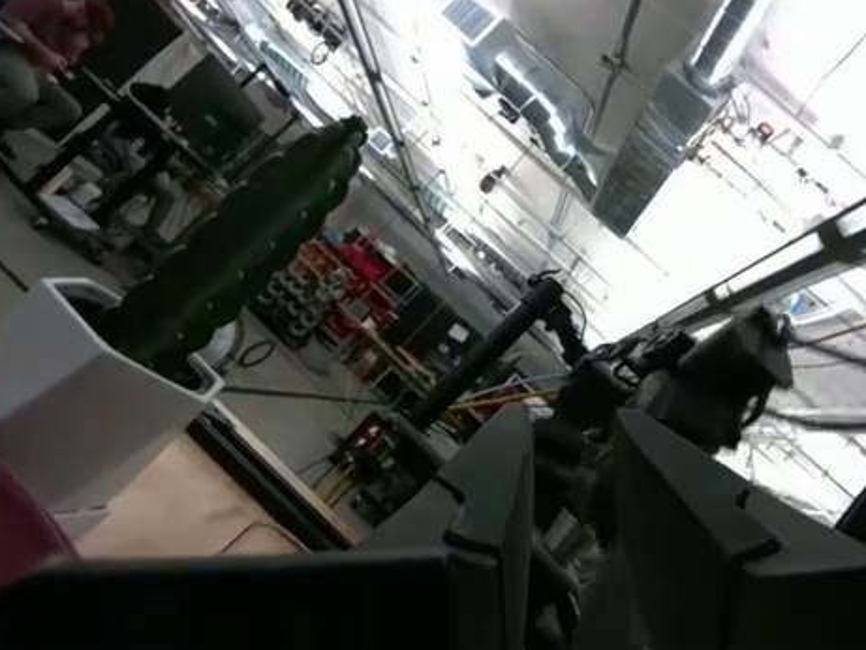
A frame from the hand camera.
From the lens, the white pot at (89,414) is about 38.9 cm away.
Compared with the jaws, the white pot at (89,414) is off to the left.
